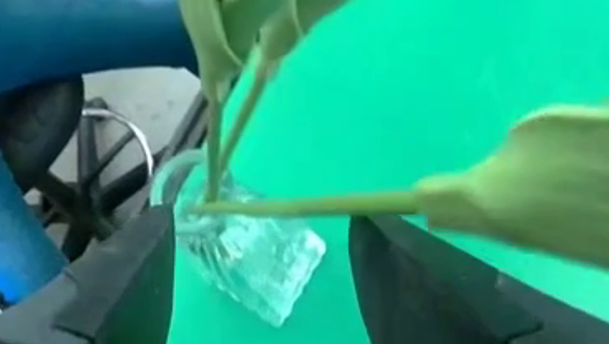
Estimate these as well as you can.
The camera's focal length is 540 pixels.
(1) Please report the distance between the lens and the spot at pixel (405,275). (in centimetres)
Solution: 9.0
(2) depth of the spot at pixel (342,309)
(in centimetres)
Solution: 29.2
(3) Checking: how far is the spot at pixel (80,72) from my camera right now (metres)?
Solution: 0.794
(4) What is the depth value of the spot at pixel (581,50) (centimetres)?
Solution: 32.0
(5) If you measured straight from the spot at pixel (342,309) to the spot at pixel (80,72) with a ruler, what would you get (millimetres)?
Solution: 665
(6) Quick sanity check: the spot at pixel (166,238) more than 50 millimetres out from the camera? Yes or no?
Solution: Yes
